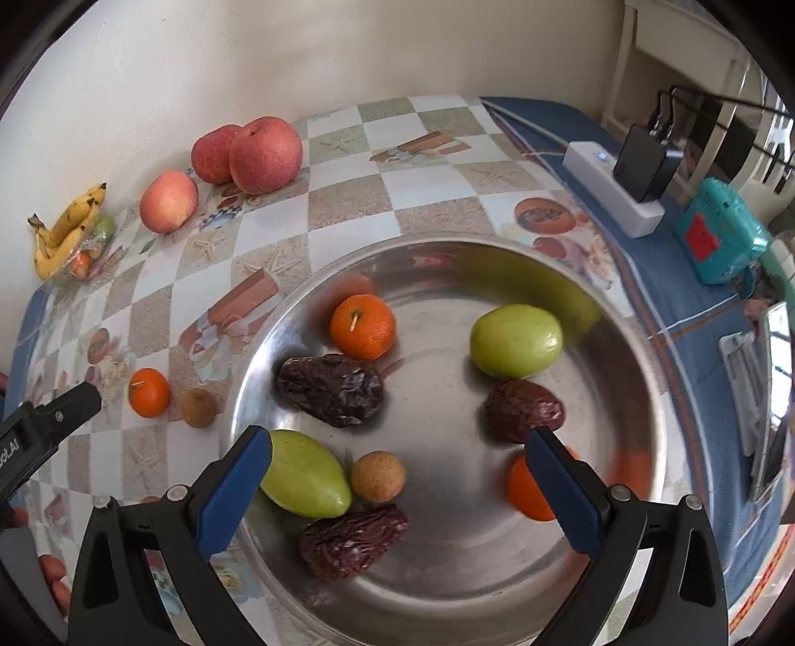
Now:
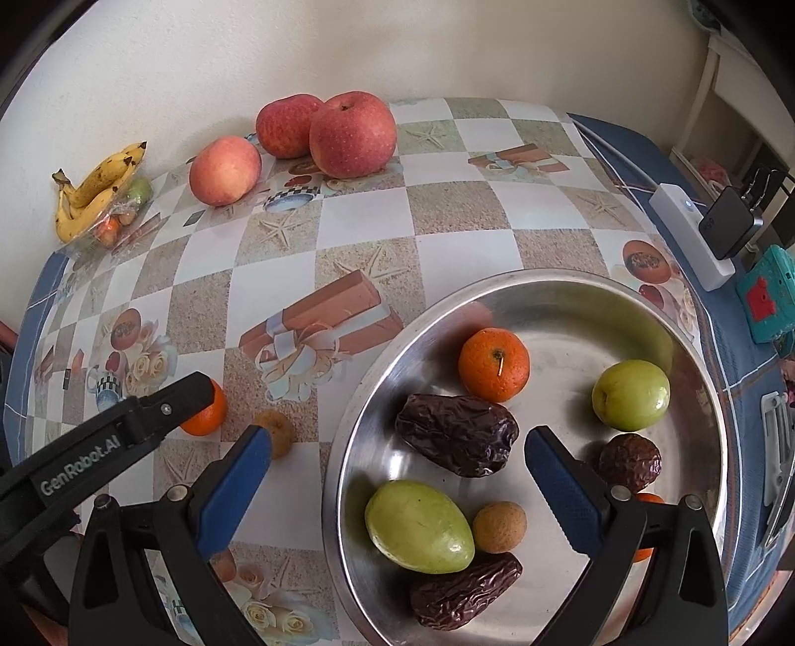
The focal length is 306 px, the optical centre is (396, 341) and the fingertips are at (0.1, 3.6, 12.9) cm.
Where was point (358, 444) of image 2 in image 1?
[246, 404]
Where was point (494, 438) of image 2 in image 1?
[349, 386]
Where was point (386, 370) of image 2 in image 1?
[263, 340]
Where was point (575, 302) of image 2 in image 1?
[450, 262]
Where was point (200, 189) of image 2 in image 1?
[148, 220]
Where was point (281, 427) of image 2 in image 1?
[201, 400]
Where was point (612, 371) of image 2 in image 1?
[482, 319]
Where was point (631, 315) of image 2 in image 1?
[516, 266]
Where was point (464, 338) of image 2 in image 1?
[336, 306]
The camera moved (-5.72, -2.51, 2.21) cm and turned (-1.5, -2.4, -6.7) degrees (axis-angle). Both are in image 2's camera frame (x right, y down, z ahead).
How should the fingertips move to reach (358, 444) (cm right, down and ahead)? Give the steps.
Match in image 1: (246, 404)
Lens distortion: too large to triangulate
Depth ≈ 12.2 cm
Right of the camera ≈ -1.6 cm
Down from the camera ≈ 4.3 cm
Offset = (right, down, depth) - fingertips = (-1.6, 4.3, 12.2) - (0.1, 3.6, 12.9) = (-1.7, 0.7, -0.7) cm
Is that point where the fingertips would close? yes
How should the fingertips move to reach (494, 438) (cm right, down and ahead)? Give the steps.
Match in image 1: (349, 386)
Lens distortion: small
With the camera's turn undone = (349, 386) rotated by (1.5, 2.4, 6.7) degrees = (358, 373)
Disparity in x = 358 - 494 = -136 px
Pixels from centre = 358 - 396 = -38 px
Depth = (focal length · move right - pixels from centre · move ahead) / disparity = (306 · (-5.72) - (-38) · 2.21) / (-136) = (-1750.32 - (-83.98)) / (-136) = -1666.34 / (-136) = 12.3 cm
Right of the camera ≈ 4.2 cm
Down from the camera ≈ 4.2 cm
Offset = (right, down, depth) - fingertips = (4.2, 4.2, 12.3) - (0.1, 3.6, 12.9) = (4.1, 0.6, -0.6) cm
Is that point where the fingertips would close? maybe
